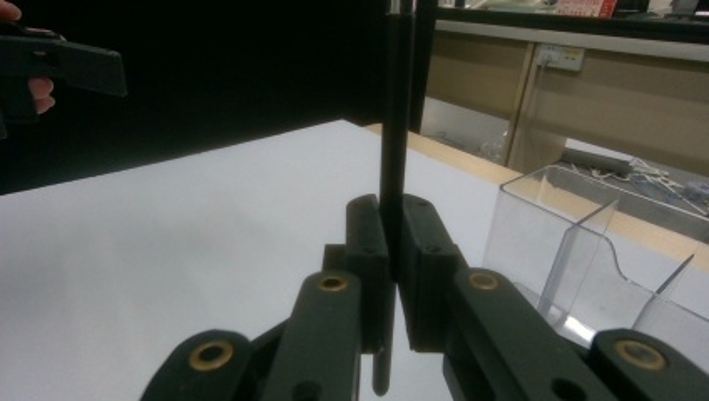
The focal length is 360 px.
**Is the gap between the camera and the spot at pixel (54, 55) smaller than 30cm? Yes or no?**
yes

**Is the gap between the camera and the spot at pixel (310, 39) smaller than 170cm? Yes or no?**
yes

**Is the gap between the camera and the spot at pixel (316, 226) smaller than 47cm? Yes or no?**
yes

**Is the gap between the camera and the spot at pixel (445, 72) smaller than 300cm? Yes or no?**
yes

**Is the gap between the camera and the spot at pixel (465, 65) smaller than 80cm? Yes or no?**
no

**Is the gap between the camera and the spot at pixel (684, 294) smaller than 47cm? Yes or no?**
yes

